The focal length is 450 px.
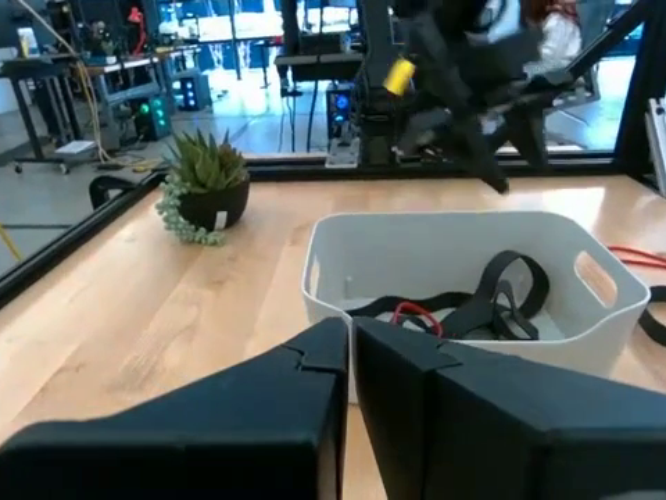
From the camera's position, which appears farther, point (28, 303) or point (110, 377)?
point (28, 303)

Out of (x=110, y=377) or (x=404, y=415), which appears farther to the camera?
(x=110, y=377)

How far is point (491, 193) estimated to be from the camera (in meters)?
0.641

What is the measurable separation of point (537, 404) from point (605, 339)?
0.244 m

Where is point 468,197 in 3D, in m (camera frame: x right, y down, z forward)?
(0.184, -0.071, 0.628)

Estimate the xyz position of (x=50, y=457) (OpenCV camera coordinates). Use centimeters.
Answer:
(-2.4, 1.8, 3.6)

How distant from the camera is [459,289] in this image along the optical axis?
392 mm

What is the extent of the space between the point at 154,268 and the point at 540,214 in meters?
0.378

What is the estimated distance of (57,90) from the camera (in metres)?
3.857

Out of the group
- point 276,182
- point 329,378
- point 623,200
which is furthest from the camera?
point 276,182

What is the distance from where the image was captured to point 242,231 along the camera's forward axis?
0.557 m

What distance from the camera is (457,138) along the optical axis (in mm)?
447

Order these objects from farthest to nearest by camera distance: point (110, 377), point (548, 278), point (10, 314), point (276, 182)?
point (276, 182), point (10, 314), point (548, 278), point (110, 377)

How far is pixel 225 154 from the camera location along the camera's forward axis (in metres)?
0.523

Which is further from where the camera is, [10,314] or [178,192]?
[178,192]

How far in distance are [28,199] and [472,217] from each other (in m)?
3.759

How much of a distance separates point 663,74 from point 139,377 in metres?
0.722

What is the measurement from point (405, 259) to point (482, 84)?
0.643 feet

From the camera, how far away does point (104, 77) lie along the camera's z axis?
3997mm

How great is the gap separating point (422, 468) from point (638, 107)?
0.735 metres

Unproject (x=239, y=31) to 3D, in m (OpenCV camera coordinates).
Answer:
(-0.885, -2.060, 4.190)

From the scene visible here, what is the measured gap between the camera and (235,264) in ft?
1.579

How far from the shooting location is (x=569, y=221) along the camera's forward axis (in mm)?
345
